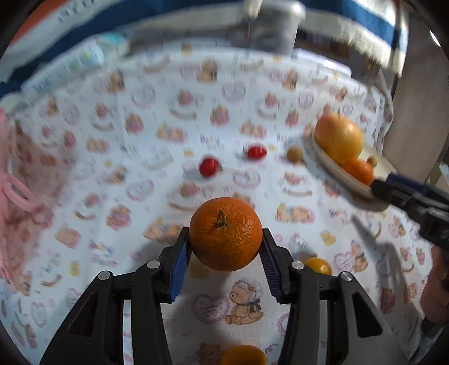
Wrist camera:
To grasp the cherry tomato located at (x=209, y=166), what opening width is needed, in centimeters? Approximately 2.6 centimetres.
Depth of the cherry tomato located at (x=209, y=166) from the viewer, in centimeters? Approximately 19.6 centimetres.
